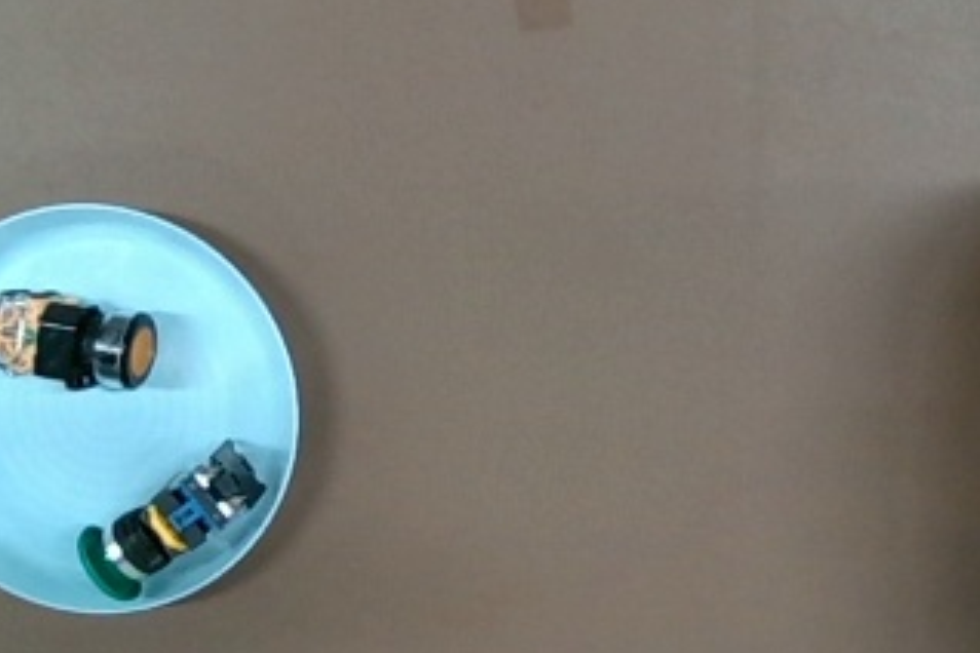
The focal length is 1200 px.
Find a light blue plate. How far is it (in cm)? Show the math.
Location: (13, 463)
Edge pixels: (92, 204), (92, 611)
Size in pixels = 611 − 204 = 407 px
True size ≈ 18.3 cm
Depth = focal length × true size / size in pixels = 1200 × 18.3 / 407 = 54.0 cm
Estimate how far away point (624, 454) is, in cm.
54.7
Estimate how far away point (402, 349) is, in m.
0.544
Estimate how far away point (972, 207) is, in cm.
53.1
